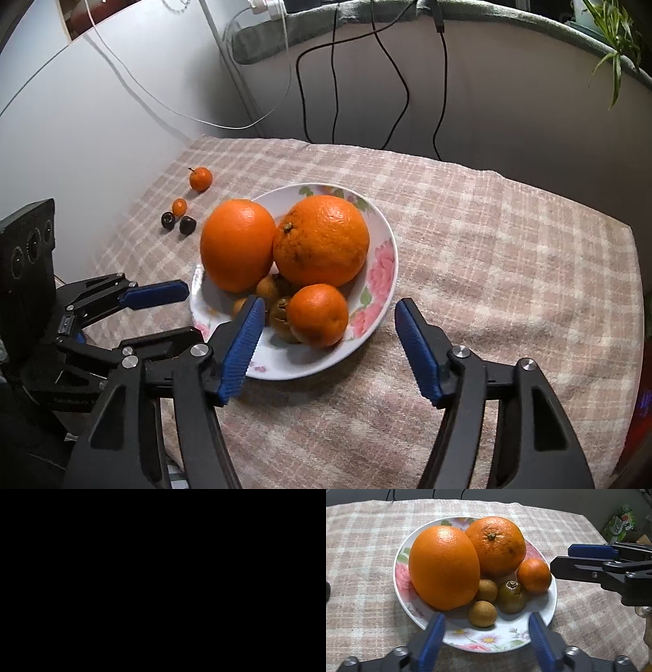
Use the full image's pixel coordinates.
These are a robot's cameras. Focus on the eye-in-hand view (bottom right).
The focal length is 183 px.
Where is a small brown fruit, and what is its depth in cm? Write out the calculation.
Position in the image: (482, 613)
Edge pixels: (469, 610), (496, 619)
Size in the image = √((496 - 469)² + (619 - 610)²) = 28 px
Physical size ≈ 2.6 cm
Depth = focal length × physical size / size in the image = 183 × 2.6 / 28 = 17.0 cm
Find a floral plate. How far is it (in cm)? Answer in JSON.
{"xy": [490, 643], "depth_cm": 14.1}
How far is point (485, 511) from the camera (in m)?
0.326
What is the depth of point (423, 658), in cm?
7.3
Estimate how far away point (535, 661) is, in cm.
16.2
